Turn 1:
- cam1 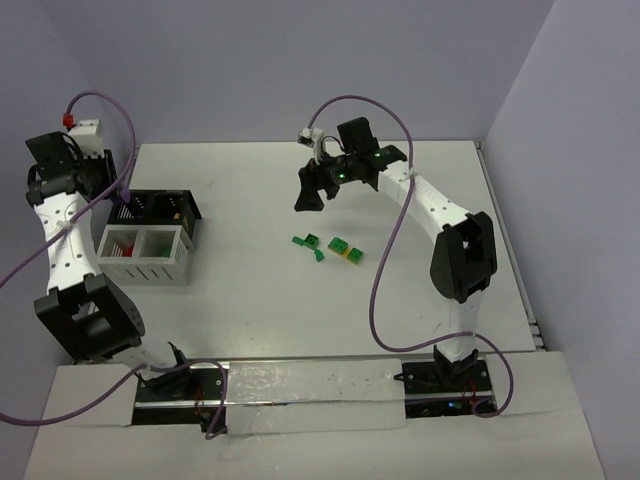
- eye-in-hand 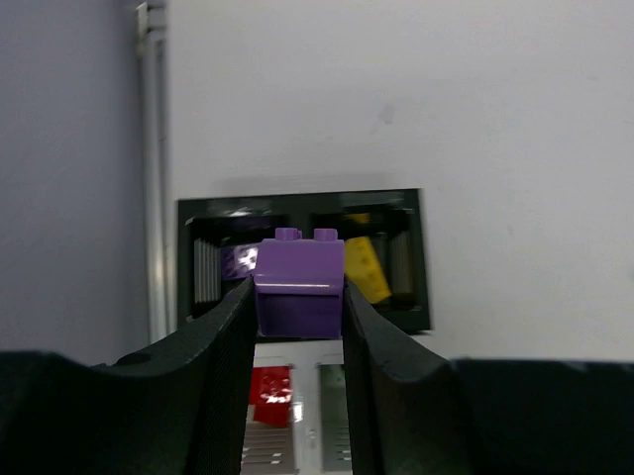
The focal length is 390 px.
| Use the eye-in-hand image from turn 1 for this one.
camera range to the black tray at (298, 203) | 295 millimetres |
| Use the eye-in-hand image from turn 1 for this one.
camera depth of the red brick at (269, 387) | 350 millimetres |
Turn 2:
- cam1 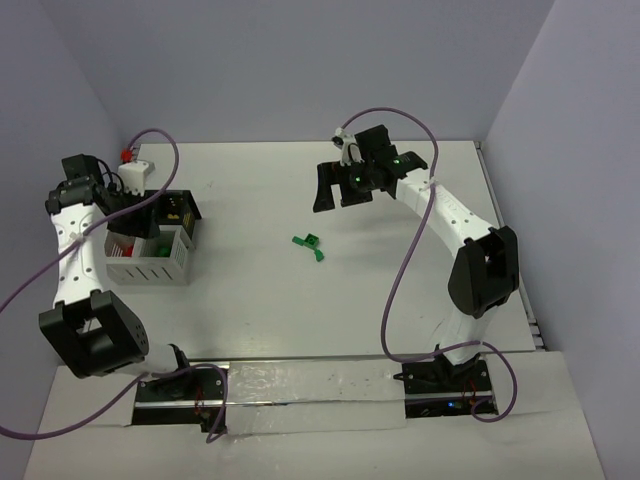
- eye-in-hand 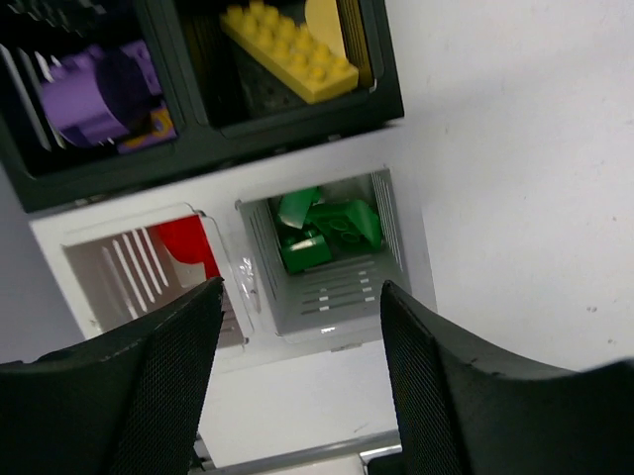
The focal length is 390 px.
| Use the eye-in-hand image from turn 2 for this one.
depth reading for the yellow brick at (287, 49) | 213 millimetres |
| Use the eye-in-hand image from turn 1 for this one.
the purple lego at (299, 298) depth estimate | 139 millimetres |
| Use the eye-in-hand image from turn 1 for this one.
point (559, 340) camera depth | 408 millimetres |
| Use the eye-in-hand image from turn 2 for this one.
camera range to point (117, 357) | 74 millimetres |
